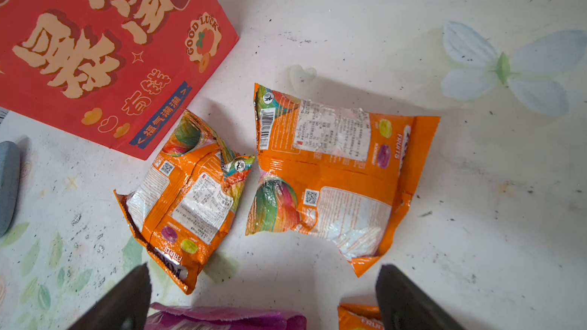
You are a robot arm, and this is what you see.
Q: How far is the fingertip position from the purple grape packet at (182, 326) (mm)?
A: 139 millimetres.
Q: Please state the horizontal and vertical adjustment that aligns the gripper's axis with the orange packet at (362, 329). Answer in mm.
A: Right 70 millimetres / down 105 millimetres.
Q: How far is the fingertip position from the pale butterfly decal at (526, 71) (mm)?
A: 284 millimetres.
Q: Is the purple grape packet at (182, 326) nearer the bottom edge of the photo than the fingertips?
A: Yes.
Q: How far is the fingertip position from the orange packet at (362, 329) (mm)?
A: 132 millimetres.
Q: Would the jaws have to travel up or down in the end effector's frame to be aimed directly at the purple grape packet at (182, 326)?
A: Down.
